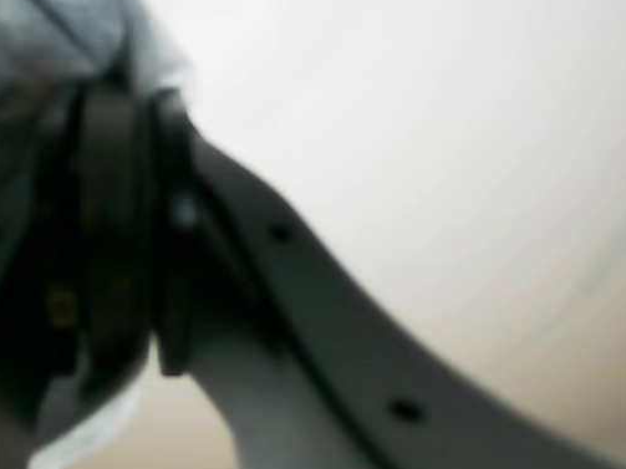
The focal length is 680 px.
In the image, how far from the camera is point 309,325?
0.072 meters

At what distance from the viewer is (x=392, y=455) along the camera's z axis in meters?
0.059

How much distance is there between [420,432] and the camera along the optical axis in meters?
0.062

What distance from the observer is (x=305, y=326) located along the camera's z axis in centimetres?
7.2
